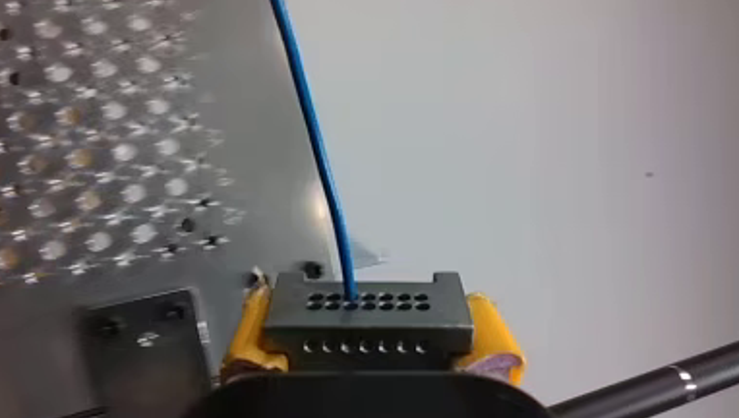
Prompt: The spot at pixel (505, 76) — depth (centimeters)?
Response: ~37.3 cm

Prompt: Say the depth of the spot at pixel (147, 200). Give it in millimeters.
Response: ~282 mm

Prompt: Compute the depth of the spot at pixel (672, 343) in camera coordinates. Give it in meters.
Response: ~0.442 m

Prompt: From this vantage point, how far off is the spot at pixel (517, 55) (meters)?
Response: ~0.375 m

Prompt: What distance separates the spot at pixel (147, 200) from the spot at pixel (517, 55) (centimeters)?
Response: ~24.0 cm

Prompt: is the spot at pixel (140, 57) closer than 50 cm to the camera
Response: Yes

